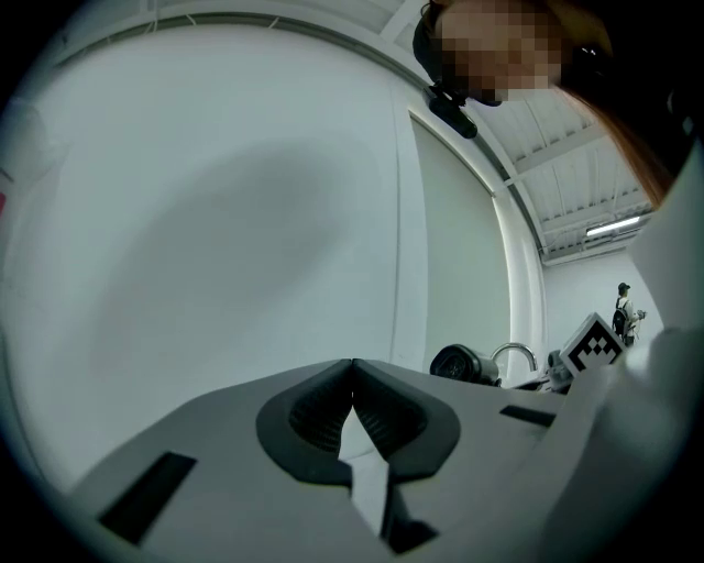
[request] depth from camera for the hair dryer seen at (460, 363)
Give it in centimeters. No need to be exact.
[reply] 17
[request] Depth to the spot at pixel (315, 297), please. Give it in centimeters. No need to be exact.
[reply] 24
[request] Between the spot at pixel (255, 345) and the spot at pixel (484, 302), what's closest to the camera?
[reply] spot at pixel (255, 345)
